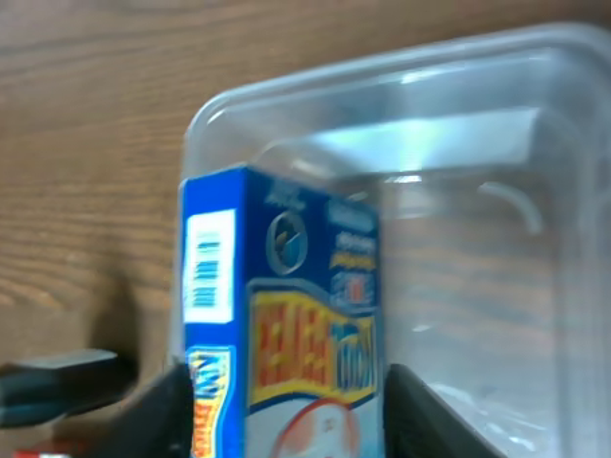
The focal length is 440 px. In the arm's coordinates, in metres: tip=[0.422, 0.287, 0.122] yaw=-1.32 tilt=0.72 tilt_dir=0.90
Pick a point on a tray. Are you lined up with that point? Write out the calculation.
Tray: at (590, 160)
Where the gripper would land if lowered vertically: (415, 344)
Gap right in the picture ≈ 0.075 m
Gap up in the picture ≈ 0.080 m
Picture right, in the arm's axes = (cos(yaw), sin(yaw)) = (cos(-1.32), sin(-1.32)) = (0.248, -0.969)
Picture up, in the arm's axes = (-sin(yaw), cos(yaw)) = (0.969, 0.248)
Move = gap right · picture right + gap up · picture up = 0.075 · (0.248, -0.969) + 0.080 · (0.969, 0.248) = (0.096, -0.053) m
Target = tip + move = (0.422, 0.287) + (0.096, -0.053) = (0.518, 0.234) m
Length of the move = √(0.096² + (-0.053)²) = 0.110 m
Lined up (within 0.02 m)? 0.110 ≥ 0.02, so no
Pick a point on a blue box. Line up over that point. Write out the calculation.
Blue box: at (293, 296)
Where the gripper would land if lowered vertically: (415, 344)
Gap right in the picture ≈ -0.025 m
Gap up in the picture ≈ 0.022 m
Picture right, in the arm's axes = (cos(yaw), sin(yaw)) = (cos(-1.32), sin(-1.32)) = (0.248, -0.969)
Picture up, in the arm's axes = (-sin(yaw), cos(yaw)) = (0.969, 0.248)
Move = gap right · picture right + gap up · picture up = -0.025 · (0.248, -0.969) + 0.022 · (0.969, 0.248) = (0.015, 0.030) m
Target = tip + move = (0.422, 0.287) + (0.015, 0.030) = (0.437, 0.317) m
Length of the move = √(0.015² + 0.030²) = 0.034 m
Lined up before moving (within 0.02 m)? 0.034 ≥ 0.02, so no
